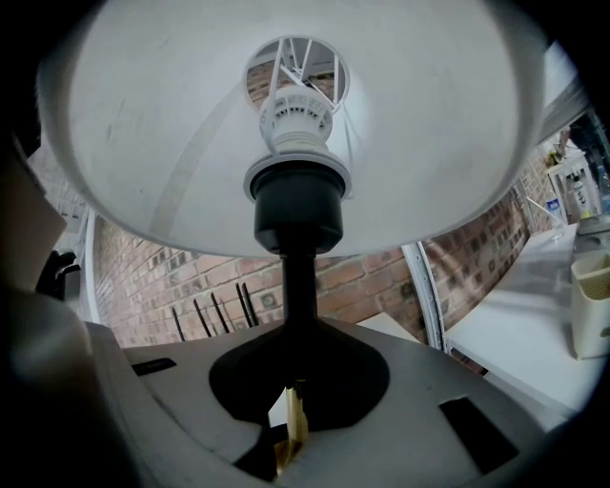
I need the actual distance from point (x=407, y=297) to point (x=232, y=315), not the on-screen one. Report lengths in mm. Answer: approx. 619 millimeters
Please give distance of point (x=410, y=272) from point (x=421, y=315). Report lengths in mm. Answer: approx. 168 millimeters
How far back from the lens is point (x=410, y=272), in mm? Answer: approx. 412 millimeters
